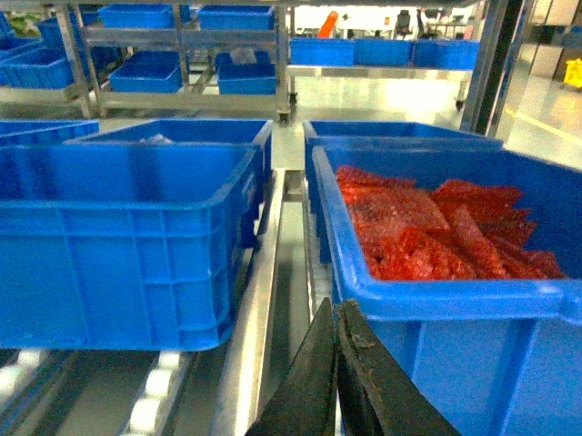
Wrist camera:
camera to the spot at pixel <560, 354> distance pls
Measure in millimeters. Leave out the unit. 215
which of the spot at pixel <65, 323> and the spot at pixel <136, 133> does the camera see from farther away spot at pixel <136, 133>
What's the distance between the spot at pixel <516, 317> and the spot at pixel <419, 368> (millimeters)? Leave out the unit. 62
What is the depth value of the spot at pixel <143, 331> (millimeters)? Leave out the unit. 364
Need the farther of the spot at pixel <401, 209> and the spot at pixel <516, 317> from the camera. spot at pixel <401, 209>
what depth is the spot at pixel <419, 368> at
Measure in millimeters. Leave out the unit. 217
